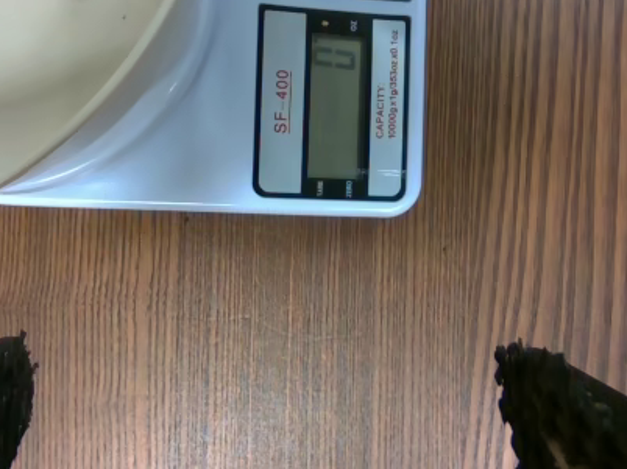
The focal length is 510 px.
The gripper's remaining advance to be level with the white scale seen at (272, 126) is 9.9 cm.
